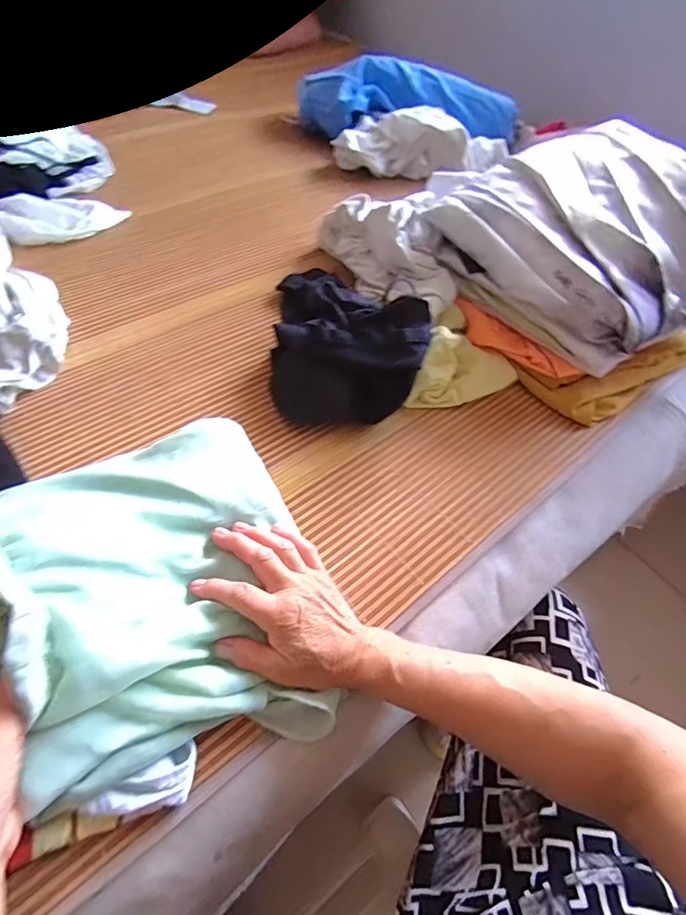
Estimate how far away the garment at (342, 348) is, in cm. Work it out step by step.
Endpoints: (271, 350), (428, 350)
Actual span ≈ 19.1 cm
Apparent span = 428 − 271 = 157 px
Focal length ≈ 450 px
Depth = focal length × actual span / apparent span = 450 × 19.1 / 157 = 54.7 cm
